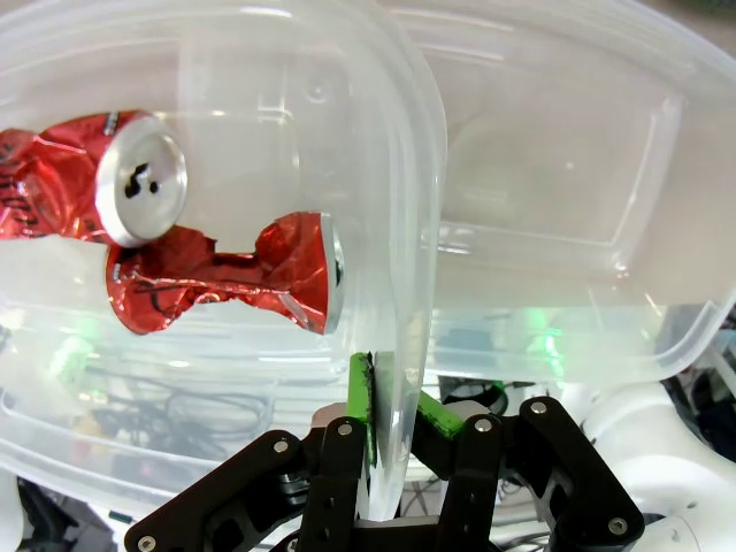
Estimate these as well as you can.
Prompt: Where along the depth axis is pixel (244, 484), counting from the camera? I need it in inches.
Response: Approximately 3.5 inches.

Prompt: Give an estimate of the distance between pixel (633, 35) and pixel (570, 243). I need it in inches.
Response: Around 6.5 inches, point to point.

Prompt: i need the depth for pixel (570, 243)
I need it in inches.
Response: Roughly 11.5 inches from the viewpoint.

Prompt: pixel (685, 269) vs pixel (633, 35), which is further away
Response: Pixel (685, 269) is more distant.

